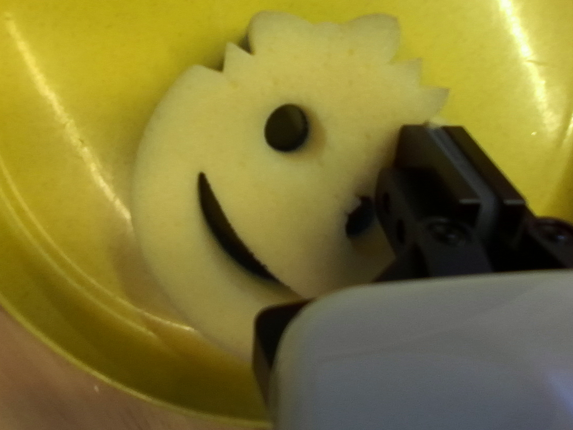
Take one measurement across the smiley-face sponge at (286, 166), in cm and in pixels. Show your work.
Real size ≈ 9.6 cm
Endpoints: (149, 266), (421, 68)
Apparent size = √((421 − 149)² + (266 − 68)²) = 336 px
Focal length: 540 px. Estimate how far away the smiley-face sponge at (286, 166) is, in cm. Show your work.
Depth = focal length × real size / apparent size = 540 × 9.6 / 336 = 15.4 cm
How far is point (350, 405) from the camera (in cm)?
6.5
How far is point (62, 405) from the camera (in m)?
0.210
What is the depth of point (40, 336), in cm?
17.8
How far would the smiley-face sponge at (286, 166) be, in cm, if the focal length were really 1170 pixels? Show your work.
Depth = focal length × real size / apparent size = 1170 × 9.6 / 336 = 33.4 cm
